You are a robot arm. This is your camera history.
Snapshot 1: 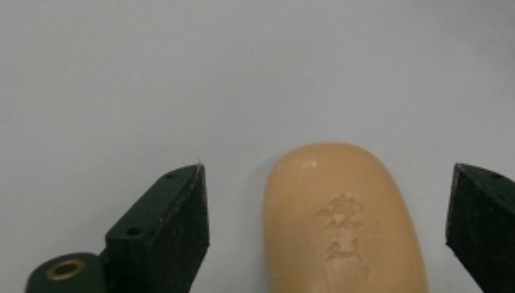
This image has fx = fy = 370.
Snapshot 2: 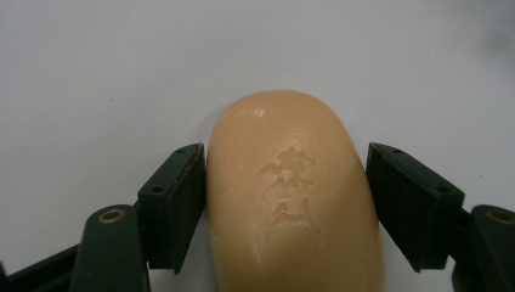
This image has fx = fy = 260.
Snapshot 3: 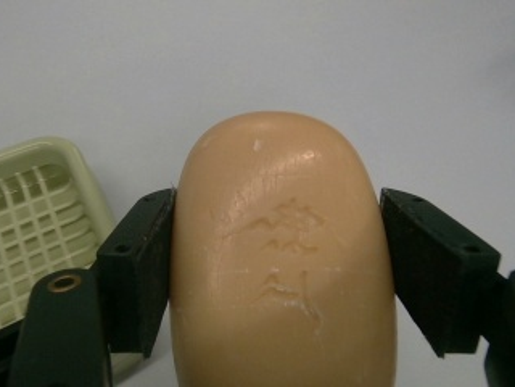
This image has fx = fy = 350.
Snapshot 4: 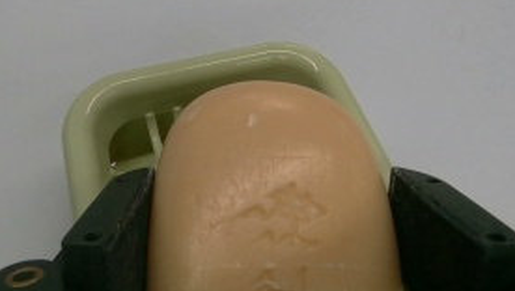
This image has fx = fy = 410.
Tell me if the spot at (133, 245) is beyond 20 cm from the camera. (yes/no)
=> no
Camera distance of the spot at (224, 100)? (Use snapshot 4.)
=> ~9.5 cm
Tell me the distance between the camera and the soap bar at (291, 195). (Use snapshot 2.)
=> ~7.6 cm
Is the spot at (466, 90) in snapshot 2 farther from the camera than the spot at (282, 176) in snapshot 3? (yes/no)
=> yes
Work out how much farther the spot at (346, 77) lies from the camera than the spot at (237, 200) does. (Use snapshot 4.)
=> ~9.2 cm
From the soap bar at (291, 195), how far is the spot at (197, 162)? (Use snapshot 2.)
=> ~3.2 cm
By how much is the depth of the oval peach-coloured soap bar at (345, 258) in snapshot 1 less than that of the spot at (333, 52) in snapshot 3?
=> 17.3 cm
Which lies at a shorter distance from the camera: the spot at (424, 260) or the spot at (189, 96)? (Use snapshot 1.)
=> the spot at (424, 260)
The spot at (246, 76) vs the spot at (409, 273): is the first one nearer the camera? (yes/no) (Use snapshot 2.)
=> no
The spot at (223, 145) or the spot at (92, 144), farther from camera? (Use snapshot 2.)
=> the spot at (92, 144)
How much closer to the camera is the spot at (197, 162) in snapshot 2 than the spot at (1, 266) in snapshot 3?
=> 7.6 cm
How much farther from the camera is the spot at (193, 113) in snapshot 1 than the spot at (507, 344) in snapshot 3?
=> 13.0 cm
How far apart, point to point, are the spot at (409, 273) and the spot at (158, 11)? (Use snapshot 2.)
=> ~17.6 cm
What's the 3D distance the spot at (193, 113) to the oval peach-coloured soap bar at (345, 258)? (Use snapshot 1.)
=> ~10.9 cm
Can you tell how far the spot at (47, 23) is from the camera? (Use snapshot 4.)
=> ~16.8 cm
